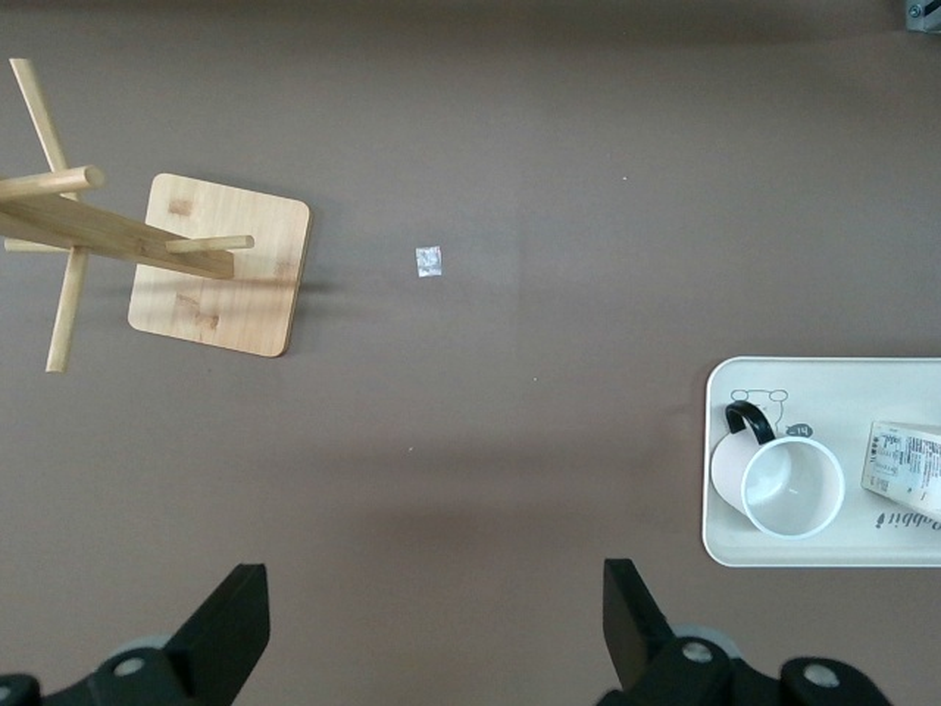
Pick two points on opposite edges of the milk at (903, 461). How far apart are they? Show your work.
True span ≈ 7.7 cm
Endpoints: (901, 504), (906, 424)
Apparent span = √((906 - 901)² + (504 - 424)²) = 80 px
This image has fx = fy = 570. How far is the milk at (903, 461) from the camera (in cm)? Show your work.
Distance from the camera = focal length × true span / apparent span = 570 × 7.7 / 80 = 54.9 cm
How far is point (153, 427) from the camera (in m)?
0.585
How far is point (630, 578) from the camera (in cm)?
13.6
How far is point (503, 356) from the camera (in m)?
0.586
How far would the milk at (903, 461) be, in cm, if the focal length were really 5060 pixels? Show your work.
Distance from the camera = focal length × true span / apparent span = 5060 × 7.7 / 80 = 487.0 cm
